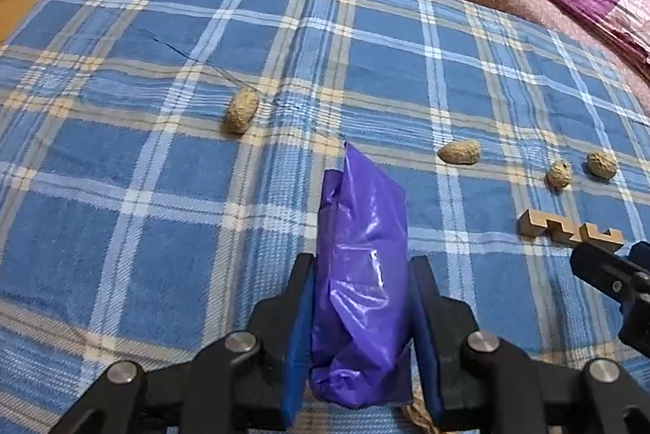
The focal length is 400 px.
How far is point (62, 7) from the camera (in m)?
0.214
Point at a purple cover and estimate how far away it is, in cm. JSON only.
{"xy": [362, 323], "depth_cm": 9.6}
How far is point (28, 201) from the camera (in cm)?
13.7
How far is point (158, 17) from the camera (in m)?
0.231
